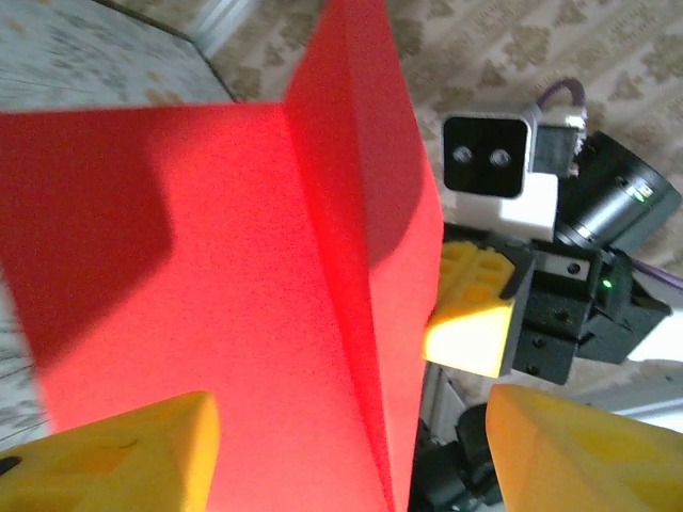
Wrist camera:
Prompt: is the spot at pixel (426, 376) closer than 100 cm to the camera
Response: yes

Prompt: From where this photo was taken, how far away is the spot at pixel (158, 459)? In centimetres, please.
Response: 6.6 cm.

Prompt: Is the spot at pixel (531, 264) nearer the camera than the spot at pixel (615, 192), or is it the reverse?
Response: The spot at pixel (531, 264) sits closer.

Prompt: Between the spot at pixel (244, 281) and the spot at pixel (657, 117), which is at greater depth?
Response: The spot at pixel (657, 117) is deeper.

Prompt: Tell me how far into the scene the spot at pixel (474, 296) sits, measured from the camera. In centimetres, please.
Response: About 16.8 cm.

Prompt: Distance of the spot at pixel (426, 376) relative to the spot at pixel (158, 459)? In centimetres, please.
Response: Straight line: 67.8 cm.

